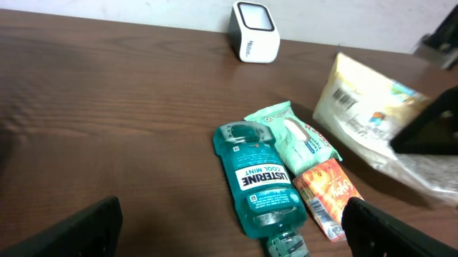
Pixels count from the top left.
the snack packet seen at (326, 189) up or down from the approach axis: Down.
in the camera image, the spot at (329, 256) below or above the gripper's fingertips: Below.
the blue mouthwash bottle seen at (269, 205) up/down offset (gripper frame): Down by 8.4 cm.
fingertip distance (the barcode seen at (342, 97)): 23.2 cm.
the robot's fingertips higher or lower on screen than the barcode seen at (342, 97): Lower.
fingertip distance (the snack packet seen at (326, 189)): 17.7 cm.
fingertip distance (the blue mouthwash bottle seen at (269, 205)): 12.7 cm.
